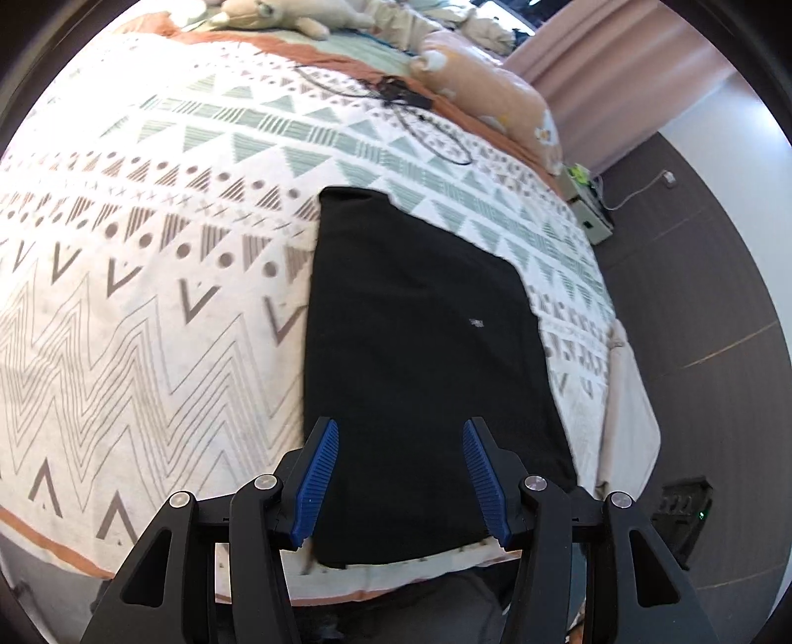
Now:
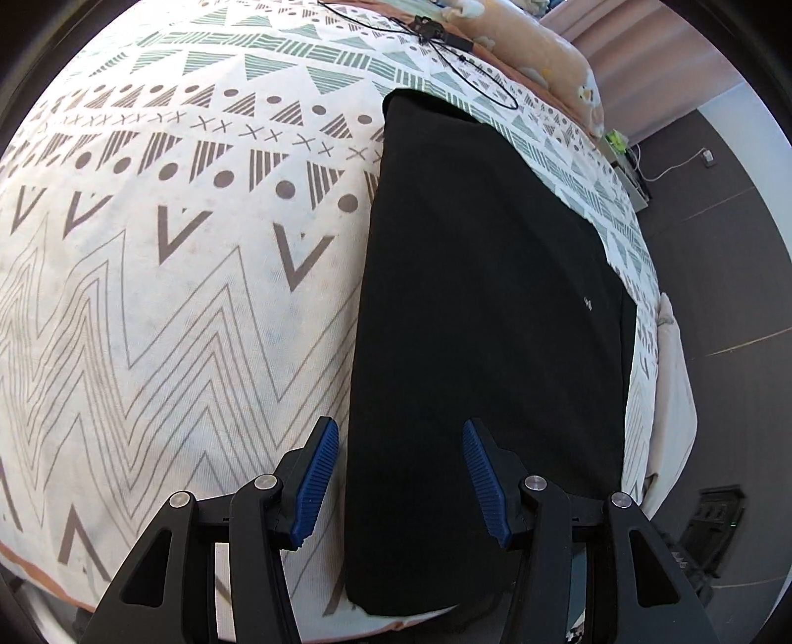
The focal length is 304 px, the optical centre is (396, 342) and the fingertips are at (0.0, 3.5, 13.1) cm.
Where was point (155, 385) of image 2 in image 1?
[189, 406]
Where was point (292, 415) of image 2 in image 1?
[279, 429]
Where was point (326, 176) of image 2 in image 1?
[299, 256]
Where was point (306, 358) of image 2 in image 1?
[288, 391]
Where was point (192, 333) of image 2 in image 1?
[212, 372]
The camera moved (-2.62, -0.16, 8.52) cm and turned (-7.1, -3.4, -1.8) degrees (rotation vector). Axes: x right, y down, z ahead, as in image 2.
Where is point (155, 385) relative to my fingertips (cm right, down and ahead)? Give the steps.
In image 1: (189, 406)
Lens distortion: large, but it has little effect on this depth
With the camera's turn undone = (189, 406) rotated by (7.1, 3.4, 1.8) degrees = (216, 360)
Parallax in x = 216 - 155 = 61 px
Pixels from centre = 216 - 396 = -180 px
Depth = (focal length * move right - pixels from centre * move ahead) / parallax = (304 * (-2.62) - (-180) * 8.52) / 61 = (-796.48 - (-1533.6)) / 61 = 737.12 / 61 = 12.1 cm
Right of the camera ~ -12.7 cm
Down from the camera ~ 2.2 cm
Offset = (right, down, depth) - fingertips = (-12.7, 2.2, 12.1) - (0.0, 3.5, 13.1) = (-12.7, -1.3, -1.0) cm
Would closing now pinch that exact spot? no
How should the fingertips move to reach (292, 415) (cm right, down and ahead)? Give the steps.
In image 1: (279, 429)
Lens distortion: too large to triangulate
Depth ~ 15.2 cm
Right of the camera ~ -5.6 cm
Down from the camera ~ 3.9 cm
Offset = (right, down, depth) - fingertips = (-5.6, 3.9, 15.2) - (0.0, 3.5, 13.1) = (-5.6, 0.4, 2.1) cm
Would closing now pinch that exact spot? no
